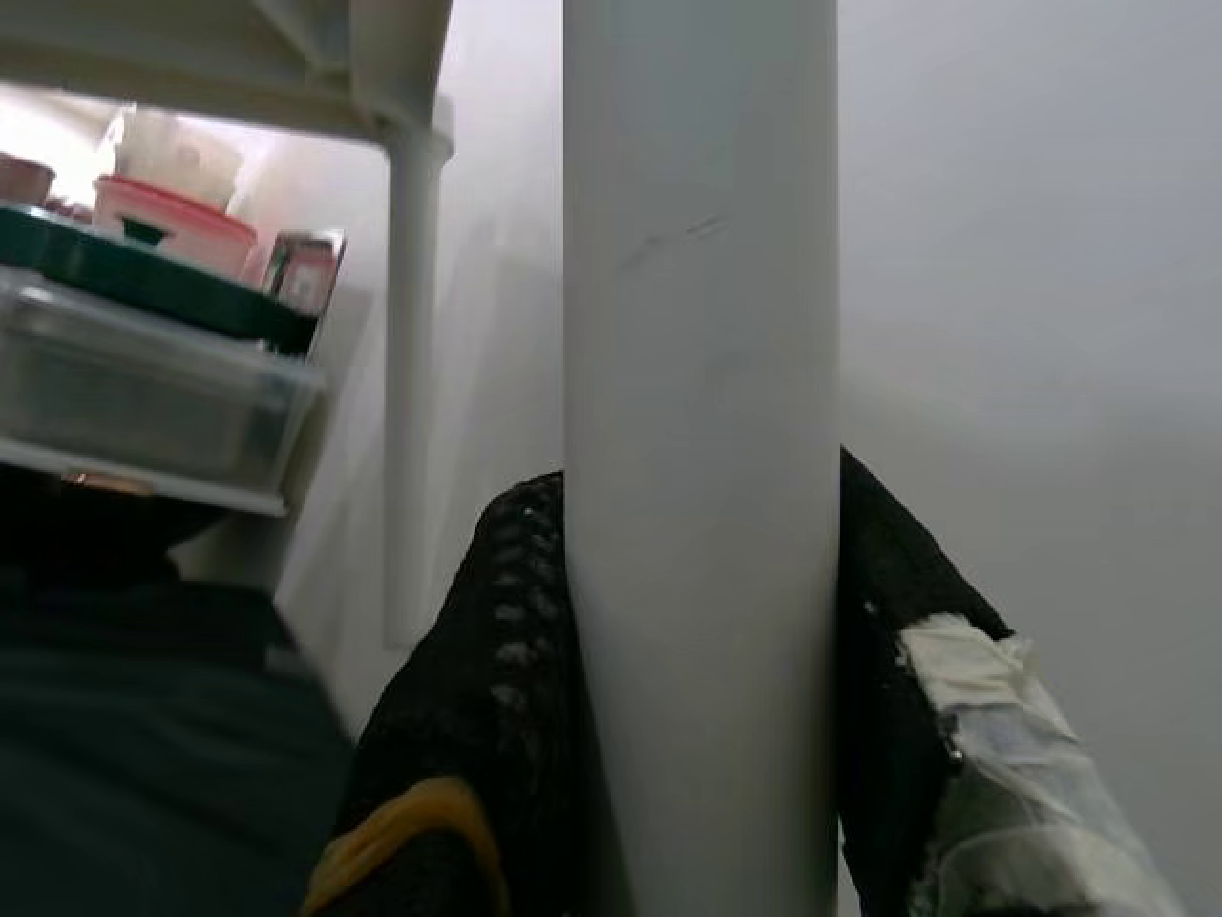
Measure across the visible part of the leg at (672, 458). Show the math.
Real size ~ 2.5 cm
Edges: (566, 458), (839, 458)
Apparent size = 839 - 566 = 273 px
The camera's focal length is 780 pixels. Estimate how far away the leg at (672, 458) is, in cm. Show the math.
Depth = focal length * real size / apparent size = 780 * 2.5 / 273 = 7.1 cm
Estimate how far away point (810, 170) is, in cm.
7.0
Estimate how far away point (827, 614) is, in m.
0.071
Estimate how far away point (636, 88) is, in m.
0.069
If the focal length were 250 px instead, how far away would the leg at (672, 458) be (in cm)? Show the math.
Depth = focal length * real size / apparent size = 250 * 2.5 / 273 = 2.3 cm
